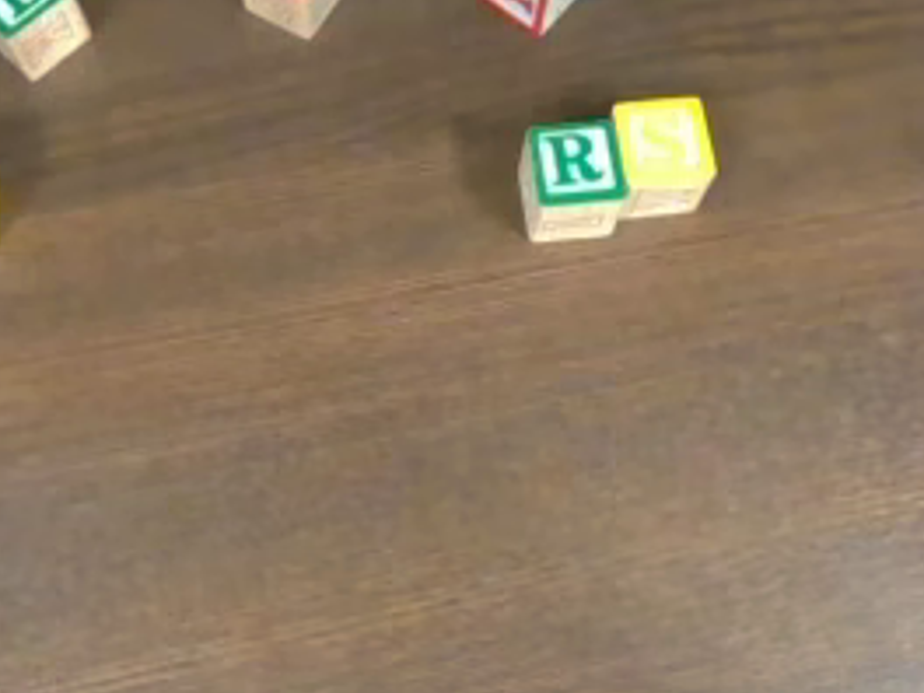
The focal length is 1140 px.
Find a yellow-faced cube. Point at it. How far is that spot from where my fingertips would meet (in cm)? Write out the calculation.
Where the fingertips would meet: at (383, 686), depth ≈ 9.5 cm
Yellow-faced cube: at (666, 155), depth ≈ 38.1 cm
Forward = object depth − fingertip depth = 38.1 − 9.5 = 28.6 cm
Right of the fingertips ≈ 9.2 cm
Down from the fingertips ≈ -7.7 cm
Straight-line distance = √(forward² + right² + down²) = √(28.6² + 9.2² + (-7.7)²) = 31.0 cm
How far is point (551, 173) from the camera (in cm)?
37.9
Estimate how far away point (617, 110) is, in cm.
38.6
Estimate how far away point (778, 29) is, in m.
0.430
